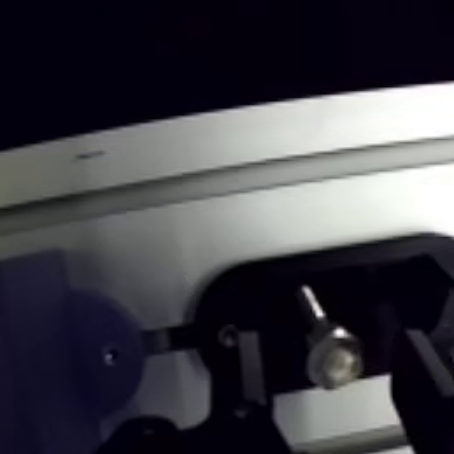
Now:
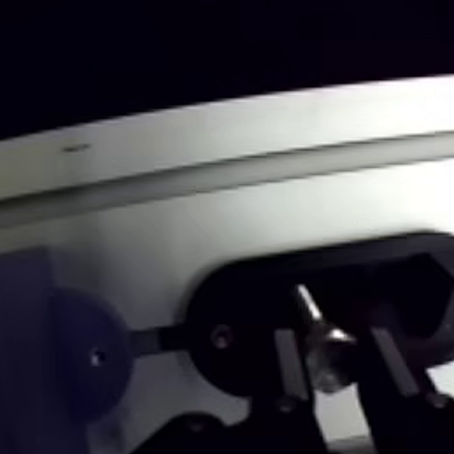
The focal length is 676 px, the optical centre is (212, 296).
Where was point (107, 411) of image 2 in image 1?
[120, 407]
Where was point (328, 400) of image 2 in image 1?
[326, 397]
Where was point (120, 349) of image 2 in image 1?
[131, 348]
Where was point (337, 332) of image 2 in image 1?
[339, 331]
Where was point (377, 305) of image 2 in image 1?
[378, 305]
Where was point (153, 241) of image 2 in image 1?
[164, 243]
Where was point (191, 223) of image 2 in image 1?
[201, 227]
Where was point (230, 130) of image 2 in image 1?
[238, 137]
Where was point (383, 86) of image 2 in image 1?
[384, 93]
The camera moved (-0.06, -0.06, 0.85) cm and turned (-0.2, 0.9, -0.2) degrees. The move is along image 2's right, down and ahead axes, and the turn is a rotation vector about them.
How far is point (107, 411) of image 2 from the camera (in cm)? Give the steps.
Match in image 1: (120, 407)
Lens distortion: small
Without the rotation = (120, 407) rotated by (0.2, -0.9, 0.2) degrees = (109, 404)
Parallax in y = 404 - 411 = -7 px, too small to triangulate
Depth ≈ 21.5 cm
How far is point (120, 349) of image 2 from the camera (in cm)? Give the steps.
Match in image 1: (131, 348)
Lens distortion: small
Without the rotation = (131, 348) rotated by (0.2, -0.9, 0.2) degrees = (120, 345)
Parallax in y = 345 - 349 = -4 px, too small to triangulate
Depth ≈ 21.3 cm
